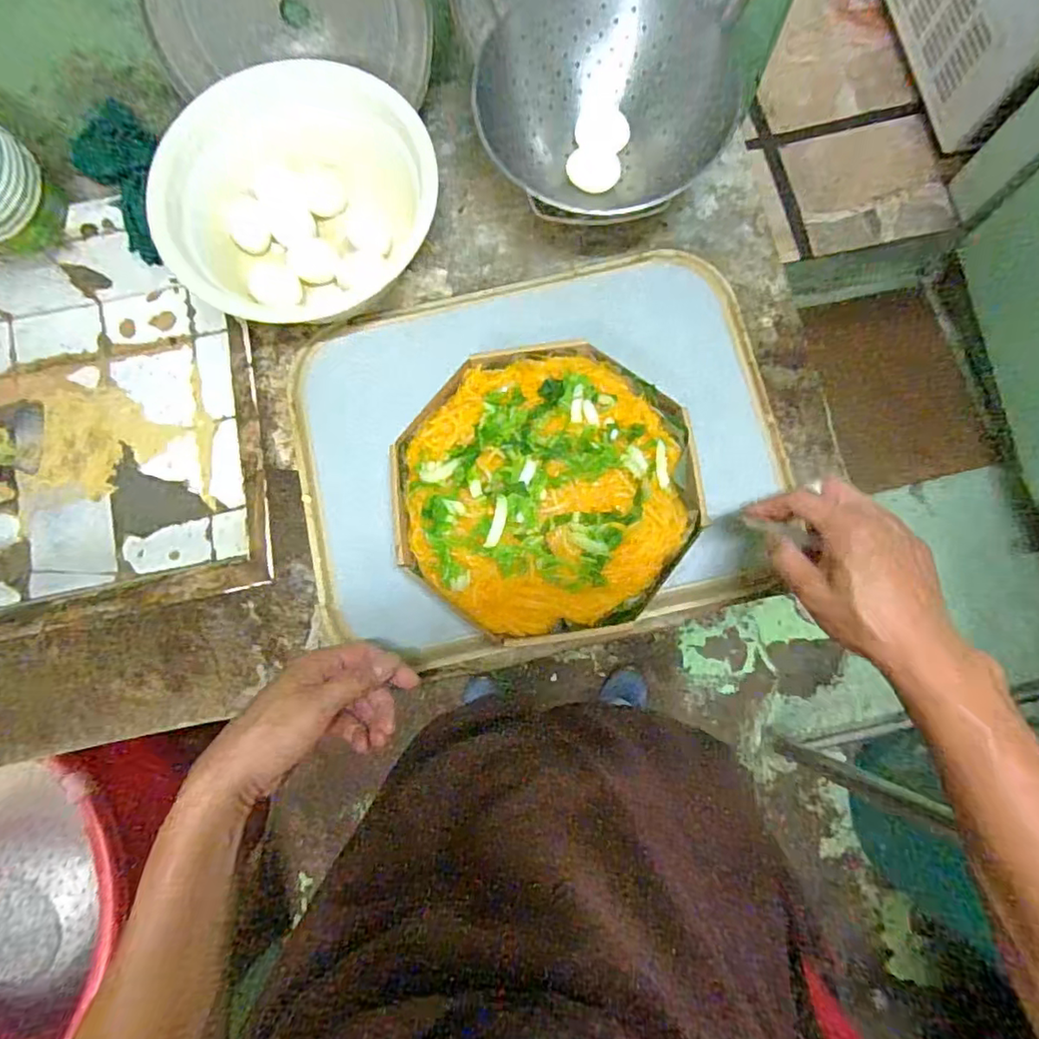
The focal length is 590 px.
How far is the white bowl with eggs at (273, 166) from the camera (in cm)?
58.5
